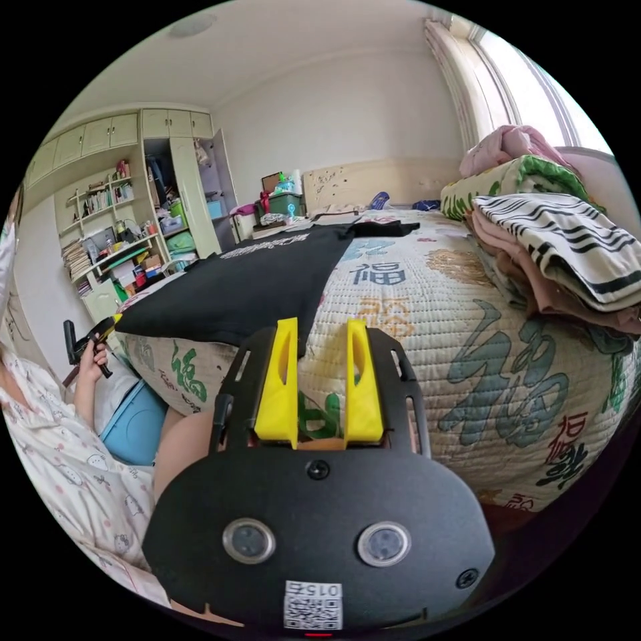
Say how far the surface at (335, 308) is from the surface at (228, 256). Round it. It comes to 82 centimetres.
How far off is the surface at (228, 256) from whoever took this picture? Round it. Maybe 88 centimetres.
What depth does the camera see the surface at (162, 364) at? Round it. 45 centimetres from the camera.
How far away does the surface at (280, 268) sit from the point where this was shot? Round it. 48 centimetres, roughly.
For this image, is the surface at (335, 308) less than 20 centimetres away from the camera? No.
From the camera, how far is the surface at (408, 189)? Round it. Roughly 240 centimetres.
